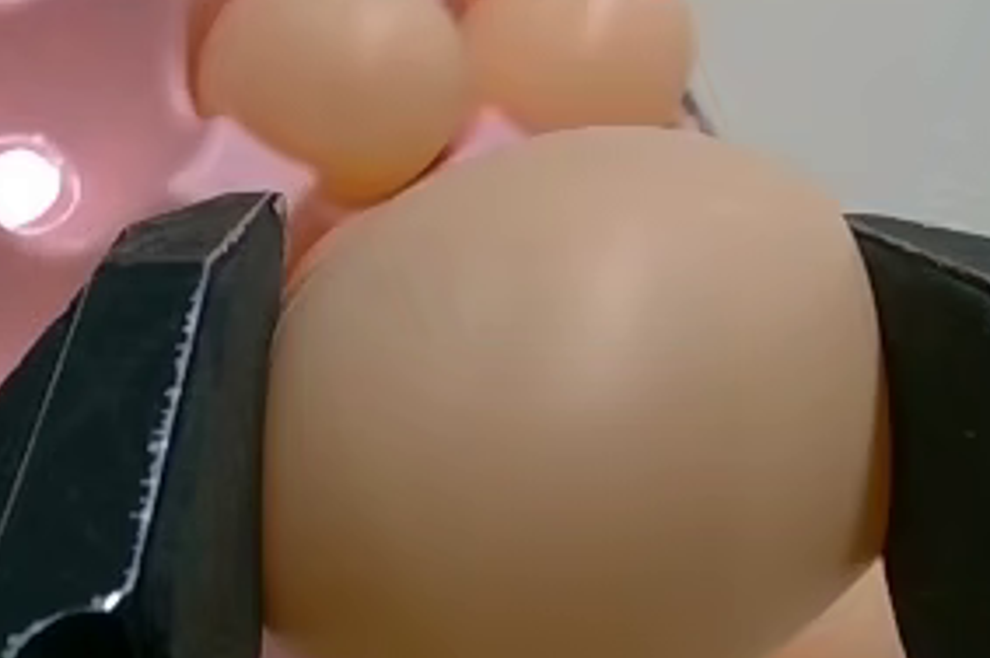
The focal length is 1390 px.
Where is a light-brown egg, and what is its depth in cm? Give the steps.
Position in the image: (571, 421)
Endpoints: (267, 432), (876, 432)
Span in pixels = 876 - 267 = 609 px
Physical span: about 3.8 cm
Depth = focal length * physical span / span in pixels = 1390 * 3.8 / 609 = 8.7 cm
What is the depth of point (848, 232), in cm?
9.5
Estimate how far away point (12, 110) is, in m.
0.203
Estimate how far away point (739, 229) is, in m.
0.087
